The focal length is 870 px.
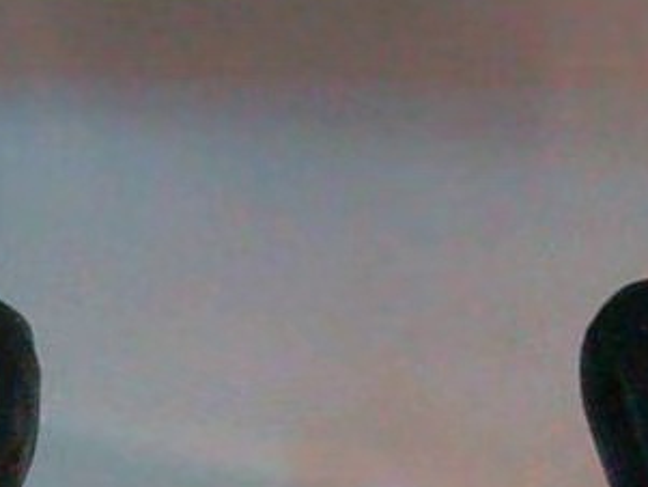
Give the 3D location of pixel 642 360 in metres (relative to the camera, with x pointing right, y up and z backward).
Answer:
(0.032, -0.012, -0.090)

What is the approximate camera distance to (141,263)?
0.732 feet

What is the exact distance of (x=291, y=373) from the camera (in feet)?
0.735

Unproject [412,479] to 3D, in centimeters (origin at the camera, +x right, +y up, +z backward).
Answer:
(2.3, -6.2, -22.8)

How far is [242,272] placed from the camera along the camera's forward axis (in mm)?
211

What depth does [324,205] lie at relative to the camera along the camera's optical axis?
193 millimetres

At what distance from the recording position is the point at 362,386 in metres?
0.217

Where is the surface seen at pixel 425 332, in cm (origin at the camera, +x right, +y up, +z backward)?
(2.3, -2.1, -20.1)

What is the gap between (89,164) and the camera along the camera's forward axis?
21.1 centimetres

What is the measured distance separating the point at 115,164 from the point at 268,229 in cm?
4.1

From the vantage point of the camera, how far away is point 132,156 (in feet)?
0.671

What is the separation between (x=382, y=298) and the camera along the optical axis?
201 mm

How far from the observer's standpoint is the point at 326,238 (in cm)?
19.8
